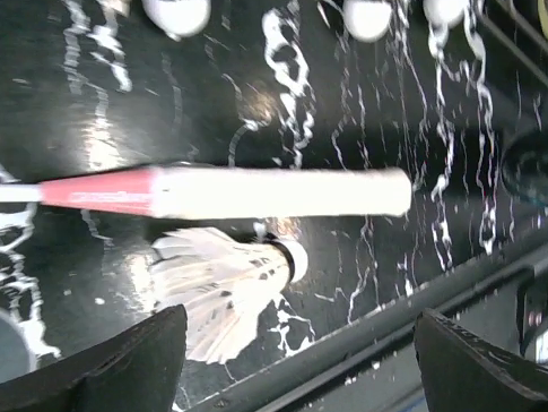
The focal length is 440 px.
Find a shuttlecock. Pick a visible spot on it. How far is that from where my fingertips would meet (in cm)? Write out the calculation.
Where the fingertips would meet: at (298, 316), depth ≈ 14.9 cm
Shuttlecock: at (224, 280), depth ≈ 20.9 cm
Forward = object depth − fingertip depth = 20.9 − 14.9 = 6.0 cm
Right of the fingertips ≈ -3.6 cm
Down from the fingertips ≈ -0.9 cm
Total distance = √(forward² + right² + down²) = √(6.0² + (-3.6)² + (-0.9)²) = 7.1 cm
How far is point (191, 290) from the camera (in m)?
0.227
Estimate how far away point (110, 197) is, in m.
0.190
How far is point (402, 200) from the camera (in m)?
0.282
